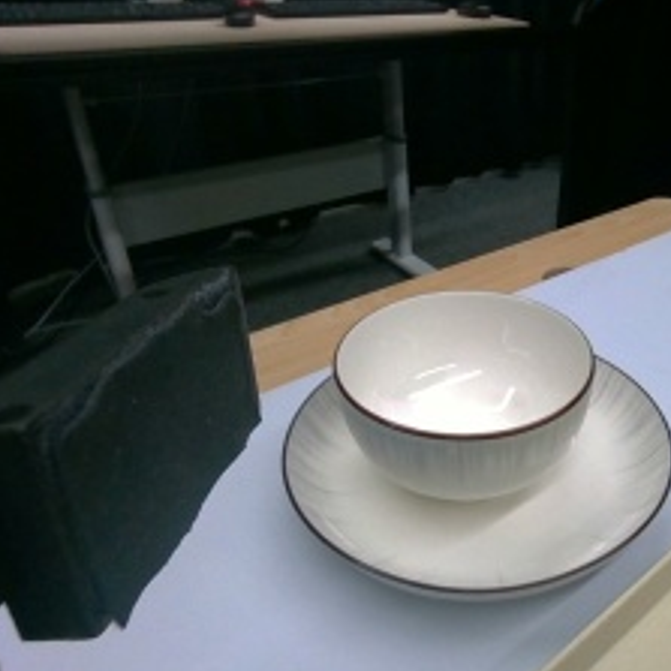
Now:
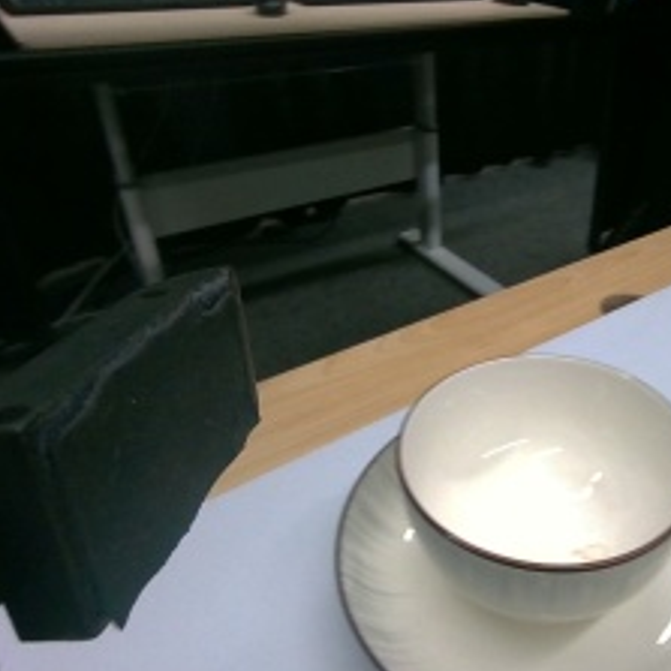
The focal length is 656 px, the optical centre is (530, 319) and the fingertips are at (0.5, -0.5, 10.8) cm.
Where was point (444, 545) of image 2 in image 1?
[368, 426]
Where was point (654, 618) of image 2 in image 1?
[564, 508]
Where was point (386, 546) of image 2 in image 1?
[331, 457]
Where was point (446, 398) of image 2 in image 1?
[377, 327]
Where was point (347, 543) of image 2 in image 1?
[294, 449]
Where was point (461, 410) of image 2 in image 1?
[392, 338]
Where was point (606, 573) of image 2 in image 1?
[505, 441]
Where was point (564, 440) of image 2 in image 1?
[484, 363]
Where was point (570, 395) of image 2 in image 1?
[490, 324]
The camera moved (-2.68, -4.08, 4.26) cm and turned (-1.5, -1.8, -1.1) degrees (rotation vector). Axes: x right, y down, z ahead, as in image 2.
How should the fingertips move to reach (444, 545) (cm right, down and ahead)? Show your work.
Match in image 1: (368, 426)
Lens distortion: small
Without the rotation = (368, 426) rotated by (1.5, 1.8, 1.1) degrees = (388, 405)
Shift in y = 405 - 545 = -140 px
Pixels from centre = 405 - 319 = 86 px
Depth = (focal length * move down - pixels from centre * move ahead) / shift = (656 * (-4.08) - 86 * 4.26) / (-140) = (-2676.48 - 366.36) / (-140) = -3042.84 / (-140) = 21.7 cm
Right of the camera = (x - centre x) * depth / focal length = (444 - 530) * 21.7 / 656 = -2.8 cm
Down from the camera = (y - centre y) * depth / focal length = (545 - 319) * 21.7 / 656 = 7.5 cm
Offset = (right, down, depth) - fingertips = (-2.8, 7.5, 21.7) - (0.5, -0.5, 10.8) = (-3.3, 8.0, 10.9) cm
Between the fingers? no
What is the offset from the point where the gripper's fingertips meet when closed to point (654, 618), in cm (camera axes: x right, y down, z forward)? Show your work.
Match in image 1: (564, 508)
Lens distortion: small
Without the rotation = (564, 508) rotated by (1.5, 1.8, 1.1) degrees = (581, 491)
Shift in y = 491 - 618 = -127 px
Pixels from centre = 491 - 319 = 172 px
Depth = (focal length * move down - pixels from centre * move ahead) / shift = (656 * (-4.08) - 172 * 4.26) / (-127) = (-2676.48 - 732.72) / (-127) = -3409.2 / (-127) = 26.8 cm
Right of the camera = (x - centre x) * depth / focal length = (654 - 530) * 26.8 / 656 = 5.1 cm
Down from the camera = (y - centre y) * depth / focal length = (618 - 319) * 26.8 / 656 = 12.2 cm
Offset = (right, down, depth) - fingertips = (5.1, 12.2, 26.8) - (0.5, -0.5, 10.8) = (4.6, 12.7, 16.0) cm
Between the fingers? no
